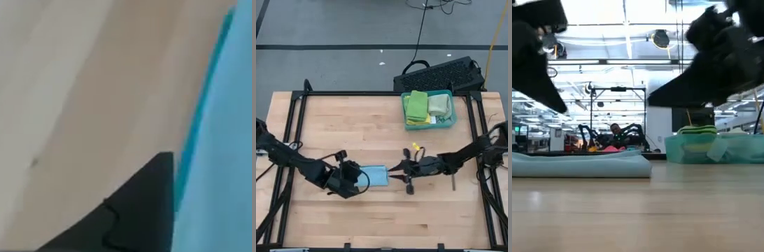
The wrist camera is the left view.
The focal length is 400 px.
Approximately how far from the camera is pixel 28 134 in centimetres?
24.0

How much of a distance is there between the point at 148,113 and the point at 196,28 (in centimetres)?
5.8

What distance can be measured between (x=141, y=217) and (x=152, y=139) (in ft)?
0.462

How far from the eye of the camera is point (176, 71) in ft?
0.718

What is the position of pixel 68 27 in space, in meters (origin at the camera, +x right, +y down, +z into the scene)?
(-0.036, -0.064, 0.257)

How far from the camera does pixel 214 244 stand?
0.181 meters

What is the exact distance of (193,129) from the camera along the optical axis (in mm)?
203

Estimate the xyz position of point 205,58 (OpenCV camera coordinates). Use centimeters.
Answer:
(4.4, -3.7, 21.5)

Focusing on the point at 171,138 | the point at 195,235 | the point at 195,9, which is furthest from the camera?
the point at 195,9

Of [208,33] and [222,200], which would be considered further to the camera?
[208,33]

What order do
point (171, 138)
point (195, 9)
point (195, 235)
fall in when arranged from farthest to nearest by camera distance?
point (195, 9)
point (171, 138)
point (195, 235)

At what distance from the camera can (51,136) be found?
233mm

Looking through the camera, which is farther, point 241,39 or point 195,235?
point 241,39

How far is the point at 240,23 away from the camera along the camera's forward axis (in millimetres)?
214

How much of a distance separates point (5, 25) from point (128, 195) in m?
0.229

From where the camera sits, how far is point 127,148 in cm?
21.3

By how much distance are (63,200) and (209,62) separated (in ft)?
0.353

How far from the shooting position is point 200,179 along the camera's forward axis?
0.193 m

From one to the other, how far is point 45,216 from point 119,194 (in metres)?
0.147

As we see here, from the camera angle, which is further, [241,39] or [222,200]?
[241,39]

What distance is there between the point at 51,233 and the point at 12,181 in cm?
3.9

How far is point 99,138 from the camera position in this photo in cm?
22.2

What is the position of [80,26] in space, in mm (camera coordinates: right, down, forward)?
(-28, -64, 254)
